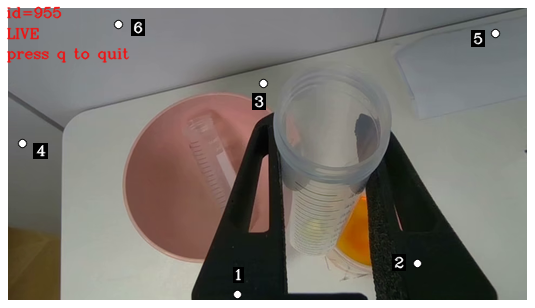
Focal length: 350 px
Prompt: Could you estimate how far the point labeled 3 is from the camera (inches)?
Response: Roughly 16.1 in from the viewpoint.

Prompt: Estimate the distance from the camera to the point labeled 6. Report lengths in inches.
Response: That's 12.1 in.

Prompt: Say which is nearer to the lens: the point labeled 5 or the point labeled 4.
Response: The point labeled 5 is nearer.

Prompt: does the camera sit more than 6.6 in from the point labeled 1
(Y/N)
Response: N

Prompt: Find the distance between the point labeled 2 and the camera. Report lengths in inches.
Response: 2.7 in or so.

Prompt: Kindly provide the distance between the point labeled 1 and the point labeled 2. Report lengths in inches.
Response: Close to 1.4 in.

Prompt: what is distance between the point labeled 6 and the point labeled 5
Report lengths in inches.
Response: Roughly 16.6 in.

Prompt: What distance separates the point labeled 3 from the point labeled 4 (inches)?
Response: I'd say 12.7 in.

